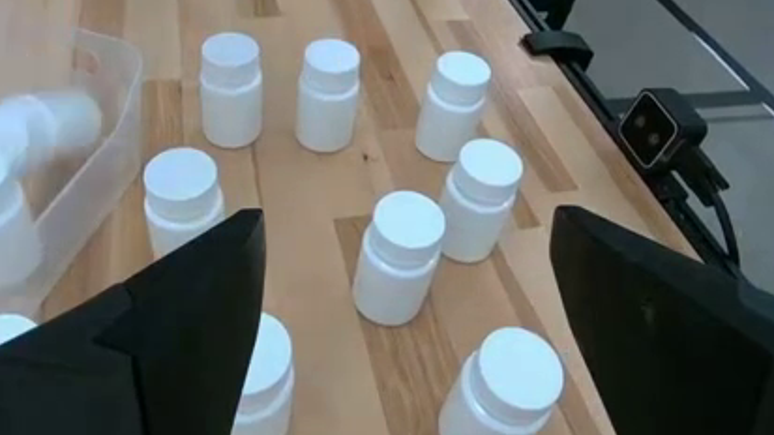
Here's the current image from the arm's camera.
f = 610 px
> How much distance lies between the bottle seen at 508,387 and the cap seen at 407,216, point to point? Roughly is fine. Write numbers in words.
four inches
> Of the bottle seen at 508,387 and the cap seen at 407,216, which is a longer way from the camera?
the cap
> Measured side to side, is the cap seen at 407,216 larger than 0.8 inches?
yes
